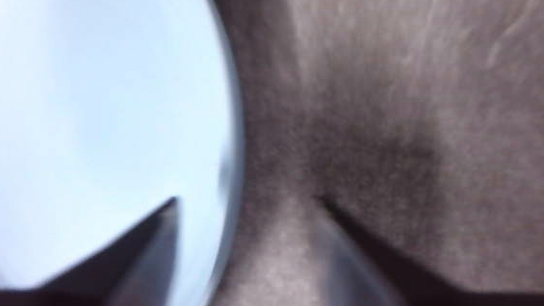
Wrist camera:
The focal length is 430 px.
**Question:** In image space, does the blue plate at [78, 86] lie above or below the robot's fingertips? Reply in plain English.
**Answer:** In the 2D image, the blue plate at [78, 86] is above the robot's fingertips.

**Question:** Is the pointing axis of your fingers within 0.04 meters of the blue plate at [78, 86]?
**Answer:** No

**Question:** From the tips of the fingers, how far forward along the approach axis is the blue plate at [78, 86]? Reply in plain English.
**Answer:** Approximately 0.071 meters.

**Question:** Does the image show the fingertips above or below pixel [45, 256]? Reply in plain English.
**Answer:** The fingertips appear above pixel [45, 256] in the image.

